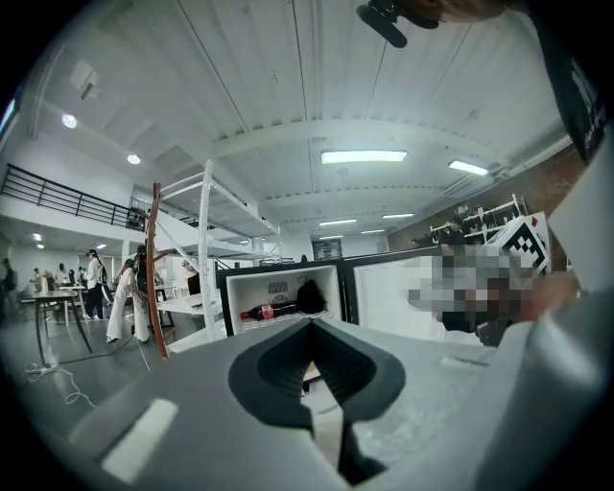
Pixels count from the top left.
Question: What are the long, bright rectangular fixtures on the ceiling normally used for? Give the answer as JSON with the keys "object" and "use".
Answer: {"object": "ceiling lights", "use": "lighting the room"}

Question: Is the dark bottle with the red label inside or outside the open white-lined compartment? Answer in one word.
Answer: Inside

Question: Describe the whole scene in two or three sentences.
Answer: A wide fisheye view shows a large, bright indoor space with a white ceiling and long ceiling lights. Dark gripper jaws are in the foreground, facing a small open cabinet with a white interior. On the left there are white shelving frames, tables and several people standing in the background.

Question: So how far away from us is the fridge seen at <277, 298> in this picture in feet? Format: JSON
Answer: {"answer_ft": 2.1}

